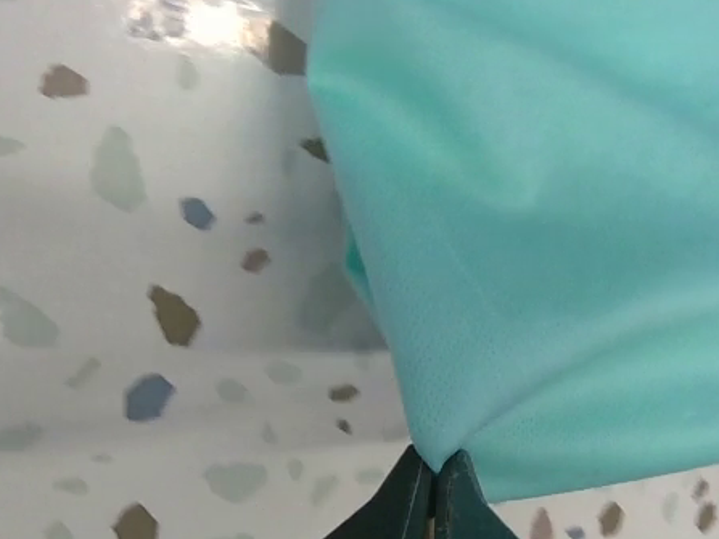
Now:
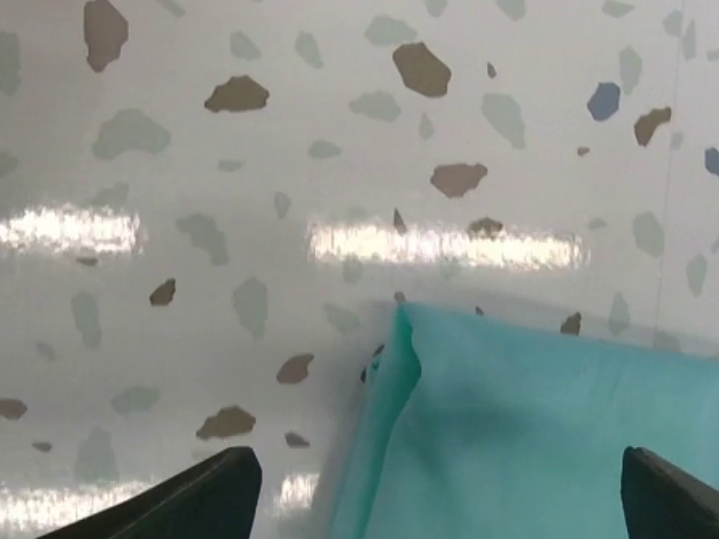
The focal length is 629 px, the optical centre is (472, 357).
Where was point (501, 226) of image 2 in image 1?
out of view
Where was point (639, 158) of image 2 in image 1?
out of view
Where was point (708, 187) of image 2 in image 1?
out of view
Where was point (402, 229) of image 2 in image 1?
out of view
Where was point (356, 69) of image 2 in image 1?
out of view
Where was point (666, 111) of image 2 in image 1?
out of view
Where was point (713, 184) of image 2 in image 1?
out of view
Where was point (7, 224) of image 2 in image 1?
out of view
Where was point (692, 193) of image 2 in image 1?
out of view
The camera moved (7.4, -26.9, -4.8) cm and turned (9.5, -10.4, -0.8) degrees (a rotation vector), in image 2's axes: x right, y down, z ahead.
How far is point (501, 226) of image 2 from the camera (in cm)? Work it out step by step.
In image 1: out of view, so can't triangulate
Estimated depth ≈ 23.1 cm
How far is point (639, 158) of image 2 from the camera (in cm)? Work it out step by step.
In image 1: out of view, so can't triangulate
Estimated depth ≈ 24.4 cm
